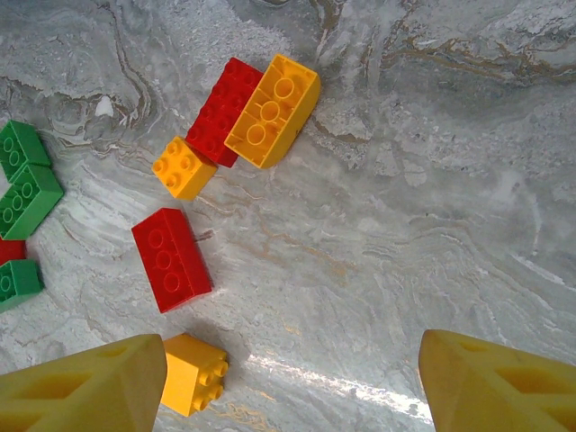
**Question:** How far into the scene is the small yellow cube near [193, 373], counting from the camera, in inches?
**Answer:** The depth is 8.2 in.

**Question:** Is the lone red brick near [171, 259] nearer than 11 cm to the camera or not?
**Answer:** No

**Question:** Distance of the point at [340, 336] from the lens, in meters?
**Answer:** Looks like 0.208 m.

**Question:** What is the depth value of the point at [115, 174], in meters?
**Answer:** It's 0.286 m away.

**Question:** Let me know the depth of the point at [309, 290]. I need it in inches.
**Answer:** I'd estimate 8.6 in.

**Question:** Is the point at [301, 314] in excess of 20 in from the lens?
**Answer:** No

